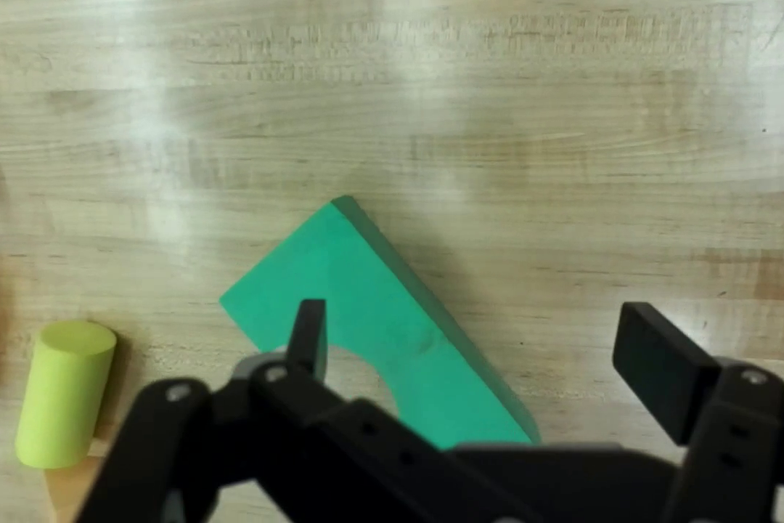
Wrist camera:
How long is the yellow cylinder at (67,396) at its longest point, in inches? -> Around 3.3 inches long.
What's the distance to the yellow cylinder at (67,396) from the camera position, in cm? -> Maybe 29.1 centimetres.
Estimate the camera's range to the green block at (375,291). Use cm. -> It's 24.3 centimetres away.
